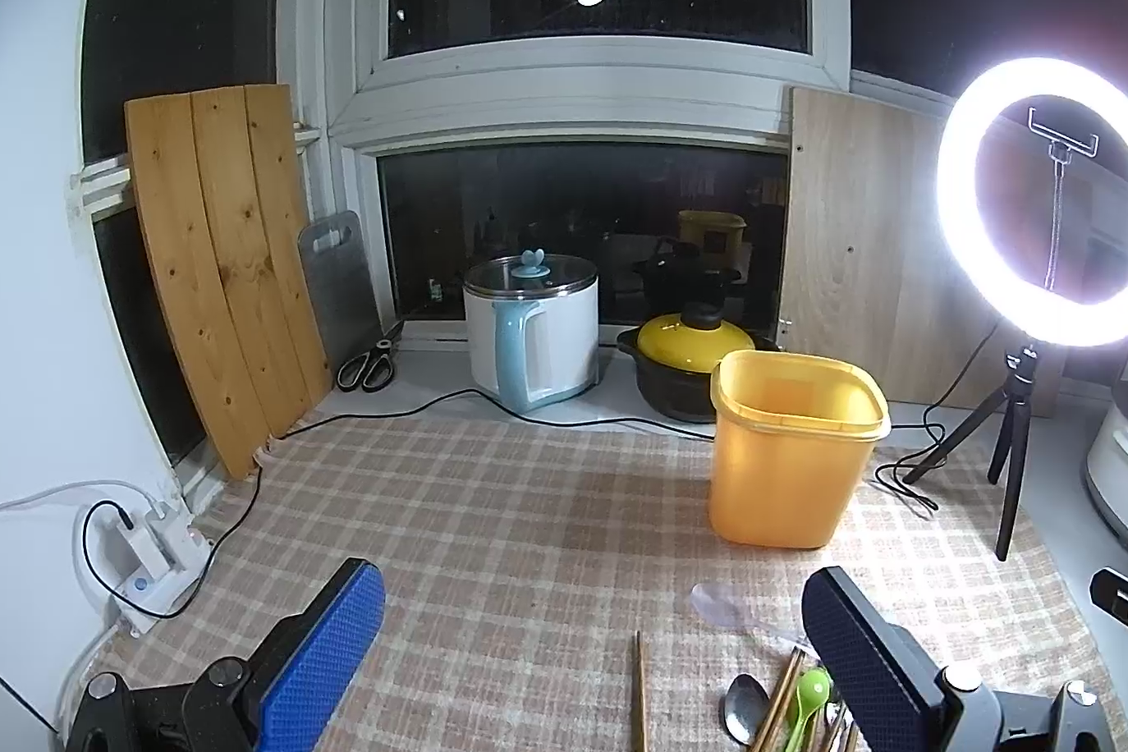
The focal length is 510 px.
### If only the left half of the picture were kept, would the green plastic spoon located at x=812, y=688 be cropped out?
Yes.

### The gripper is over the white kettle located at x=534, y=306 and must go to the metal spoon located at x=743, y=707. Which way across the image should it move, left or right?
Right.

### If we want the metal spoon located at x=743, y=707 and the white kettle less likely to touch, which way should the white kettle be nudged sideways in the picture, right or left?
Left.

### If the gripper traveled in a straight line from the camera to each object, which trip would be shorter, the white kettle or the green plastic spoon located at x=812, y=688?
The green plastic spoon.

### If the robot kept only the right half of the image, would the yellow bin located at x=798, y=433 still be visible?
Yes.

